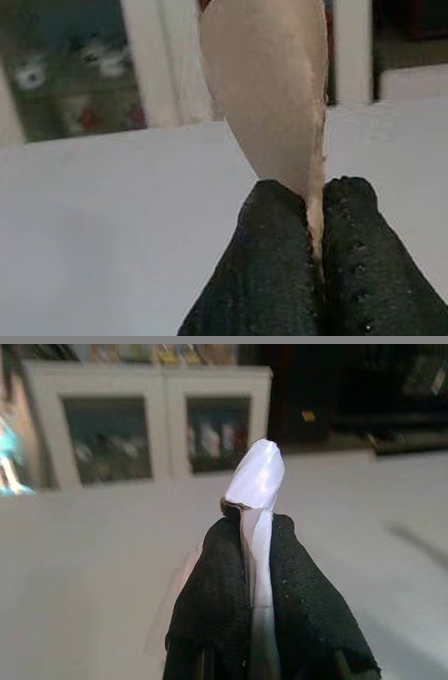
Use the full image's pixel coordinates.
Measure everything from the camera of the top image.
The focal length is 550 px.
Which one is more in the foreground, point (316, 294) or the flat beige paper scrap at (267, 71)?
point (316, 294)
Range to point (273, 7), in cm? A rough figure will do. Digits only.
11
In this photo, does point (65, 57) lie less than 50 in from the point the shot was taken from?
Yes.
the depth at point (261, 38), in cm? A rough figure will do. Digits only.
11
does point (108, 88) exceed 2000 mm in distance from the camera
No.
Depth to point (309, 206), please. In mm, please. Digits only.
86
